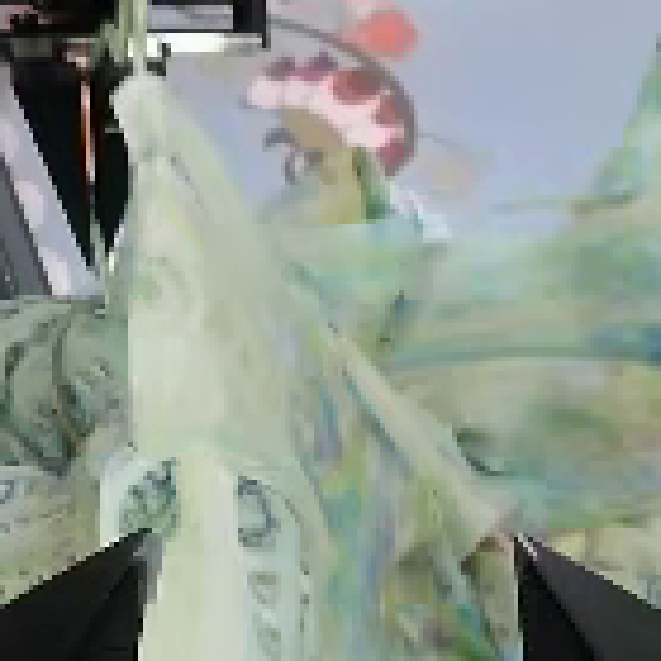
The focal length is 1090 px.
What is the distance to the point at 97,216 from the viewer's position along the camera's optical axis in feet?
1.38

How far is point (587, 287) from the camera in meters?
0.48

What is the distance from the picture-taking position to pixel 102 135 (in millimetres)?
407

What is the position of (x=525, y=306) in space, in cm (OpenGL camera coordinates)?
(8.6, 1.0, -48.4)

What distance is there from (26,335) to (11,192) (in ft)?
0.51

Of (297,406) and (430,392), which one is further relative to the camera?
(430,392)

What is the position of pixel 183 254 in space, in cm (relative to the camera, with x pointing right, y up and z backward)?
(-3.3, 1.7, -24.4)

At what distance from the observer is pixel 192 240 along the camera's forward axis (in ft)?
0.82

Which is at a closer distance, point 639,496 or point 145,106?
point 145,106

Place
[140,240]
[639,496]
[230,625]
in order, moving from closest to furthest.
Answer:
1. [230,625]
2. [140,240]
3. [639,496]

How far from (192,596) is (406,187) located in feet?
1.33

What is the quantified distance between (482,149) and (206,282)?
352 mm

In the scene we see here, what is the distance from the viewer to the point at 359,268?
19.09 inches

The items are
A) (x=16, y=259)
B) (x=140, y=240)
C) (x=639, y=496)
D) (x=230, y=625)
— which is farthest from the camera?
(x=16, y=259)

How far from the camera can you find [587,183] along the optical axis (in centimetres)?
52.8

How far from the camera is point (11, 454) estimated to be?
19.70 inches

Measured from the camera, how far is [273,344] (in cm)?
28.2

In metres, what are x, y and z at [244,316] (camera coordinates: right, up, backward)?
(-0.021, 0.003, -0.265)

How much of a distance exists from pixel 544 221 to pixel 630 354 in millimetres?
92

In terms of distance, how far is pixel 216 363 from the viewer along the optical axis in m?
0.23

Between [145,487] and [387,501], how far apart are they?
0.564 ft

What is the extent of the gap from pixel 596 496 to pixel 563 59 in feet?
0.86

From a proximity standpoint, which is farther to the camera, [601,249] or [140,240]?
[601,249]
